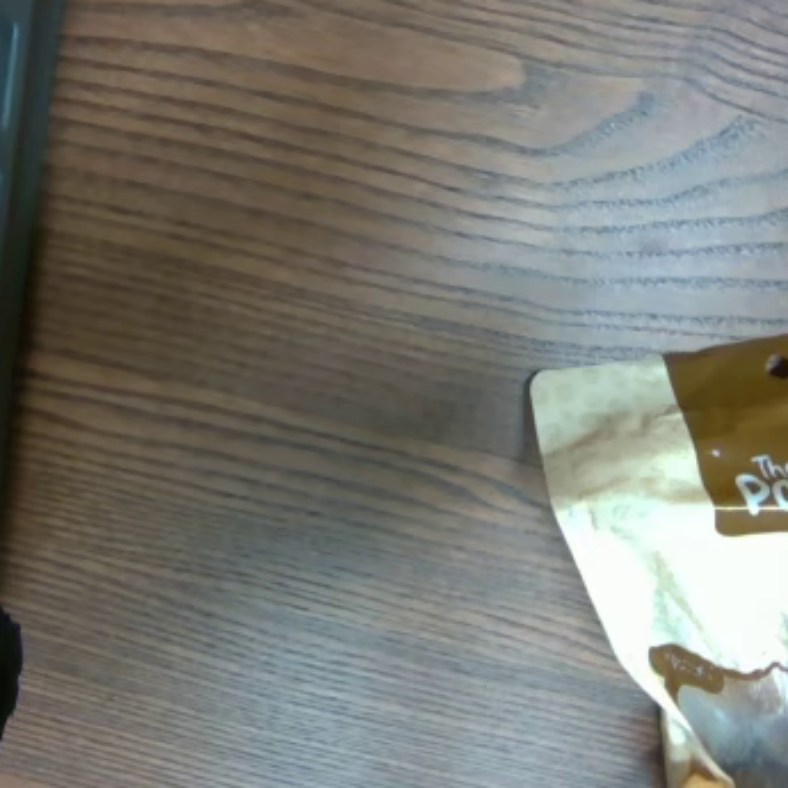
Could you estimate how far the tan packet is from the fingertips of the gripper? About 6 inches from the tan packet.
